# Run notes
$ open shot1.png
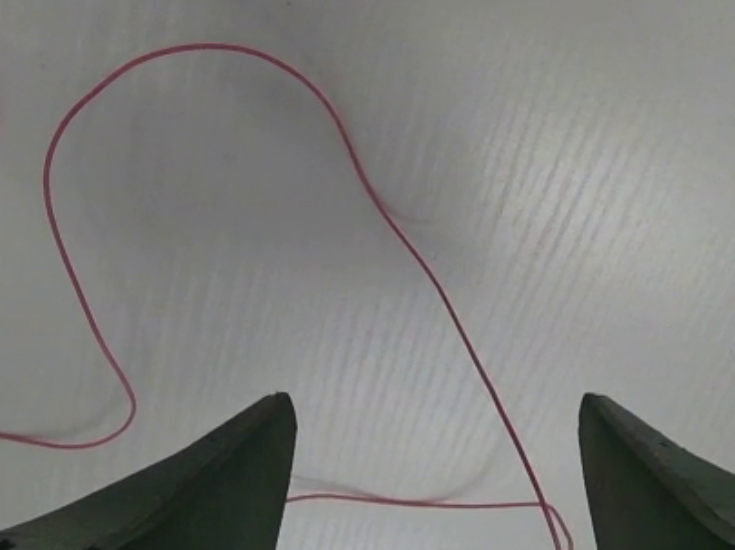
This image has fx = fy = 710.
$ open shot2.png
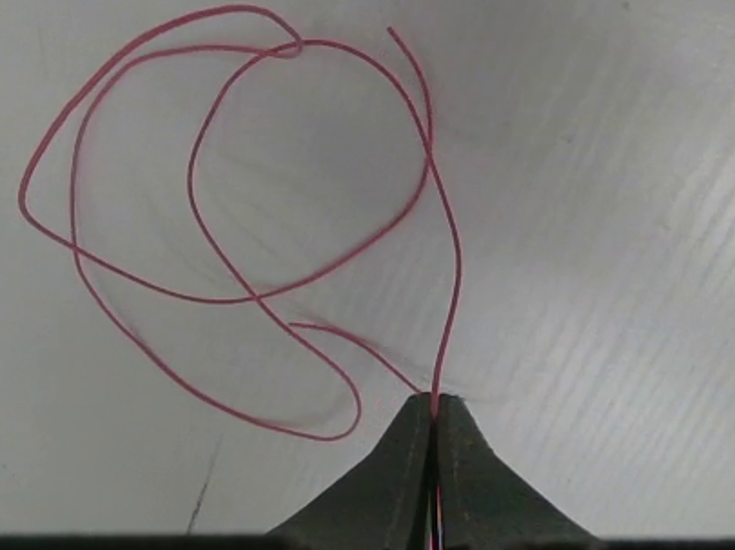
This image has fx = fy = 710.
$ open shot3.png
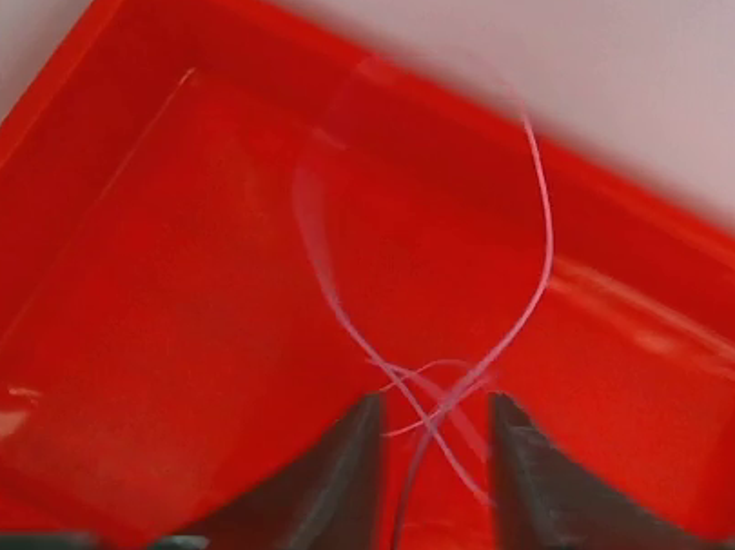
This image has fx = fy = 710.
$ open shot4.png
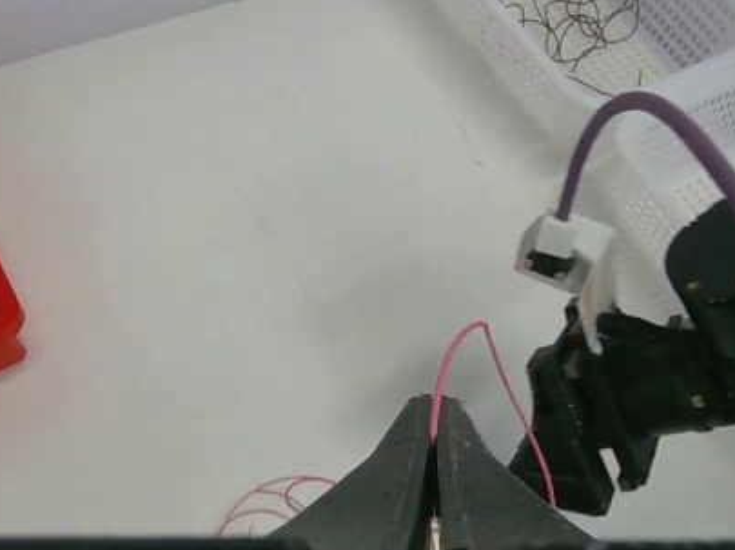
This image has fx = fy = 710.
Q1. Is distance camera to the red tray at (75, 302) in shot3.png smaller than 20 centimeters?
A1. no

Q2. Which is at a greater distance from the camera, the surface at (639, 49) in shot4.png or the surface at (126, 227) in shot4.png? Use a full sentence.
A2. Between the surface at (639, 49) in shot4.png and the surface at (126, 227) in shot4.png, the one lying at greater depth is the surface at (639, 49) in shot4.png.

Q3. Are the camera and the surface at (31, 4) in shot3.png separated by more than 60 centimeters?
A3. no

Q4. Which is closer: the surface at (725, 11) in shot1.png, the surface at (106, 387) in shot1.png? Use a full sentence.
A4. Measured from the camera, the closer of the surface at (725, 11) in shot1.png and the surface at (106, 387) in shot1.png is the surface at (725, 11) in shot1.png.

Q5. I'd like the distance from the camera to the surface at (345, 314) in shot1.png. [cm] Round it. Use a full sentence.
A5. Judging by eye, the surface at (345, 314) in shot1.png is 21 centimeters from the camera.

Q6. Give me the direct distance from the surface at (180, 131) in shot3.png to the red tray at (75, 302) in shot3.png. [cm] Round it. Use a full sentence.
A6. The Euclidean distance from the surface at (180, 131) in shot3.png to the red tray at (75, 302) in shot3.png measures 11 centimeters.

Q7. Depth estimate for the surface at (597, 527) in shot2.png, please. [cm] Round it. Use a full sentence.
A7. The surface at (597, 527) in shot2.png appears at a camera distance of 21 centimeters.

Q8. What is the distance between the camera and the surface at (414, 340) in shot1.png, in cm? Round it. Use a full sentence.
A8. The surface at (414, 340) in shot1.png appears at a camera distance of 21 centimeters.

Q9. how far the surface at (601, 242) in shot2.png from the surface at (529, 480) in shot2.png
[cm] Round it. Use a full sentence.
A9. Measured in 3D, the distance from the surface at (601, 242) in shot2.png to the surface at (529, 480) in shot2.png is 8 centimeters.

